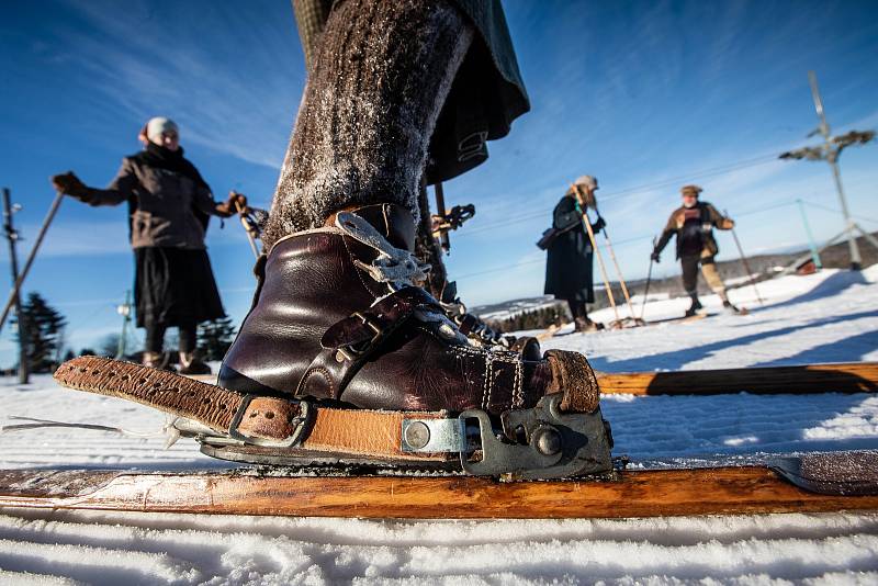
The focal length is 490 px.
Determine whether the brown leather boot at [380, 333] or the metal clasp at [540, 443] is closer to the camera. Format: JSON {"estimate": "metal clasp"}
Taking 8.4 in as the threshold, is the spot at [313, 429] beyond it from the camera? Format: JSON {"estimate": true}
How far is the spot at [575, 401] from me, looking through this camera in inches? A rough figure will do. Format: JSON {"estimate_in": 13}
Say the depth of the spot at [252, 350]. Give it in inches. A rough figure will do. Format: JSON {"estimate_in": 16}
